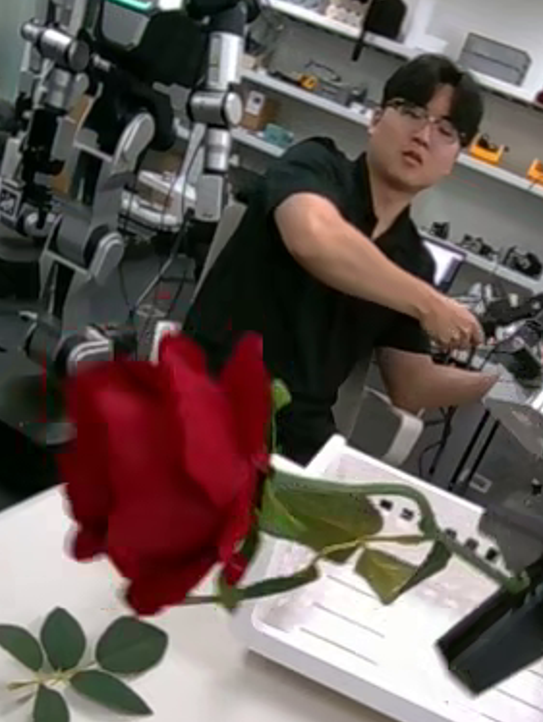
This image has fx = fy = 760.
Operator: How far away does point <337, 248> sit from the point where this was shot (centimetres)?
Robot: 122.8 centimetres
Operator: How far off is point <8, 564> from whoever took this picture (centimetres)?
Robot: 60.8 centimetres
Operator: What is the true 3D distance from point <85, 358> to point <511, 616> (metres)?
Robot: 2.192 metres
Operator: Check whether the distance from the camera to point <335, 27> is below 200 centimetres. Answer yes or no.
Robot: no
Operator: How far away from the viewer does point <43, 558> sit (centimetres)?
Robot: 63.1 centimetres
